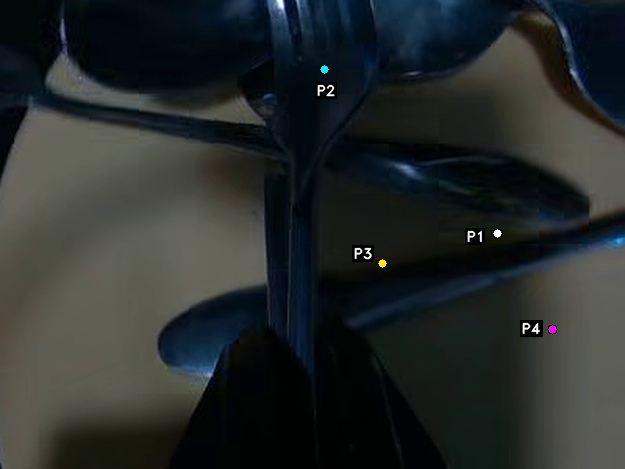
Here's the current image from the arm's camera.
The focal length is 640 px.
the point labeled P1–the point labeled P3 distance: 2.2cm
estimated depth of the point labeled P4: 12.5cm
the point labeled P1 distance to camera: 12.0cm
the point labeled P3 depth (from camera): 12.3cm
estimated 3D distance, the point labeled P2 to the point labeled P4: 6.6cm
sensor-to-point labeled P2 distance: 10.7cm
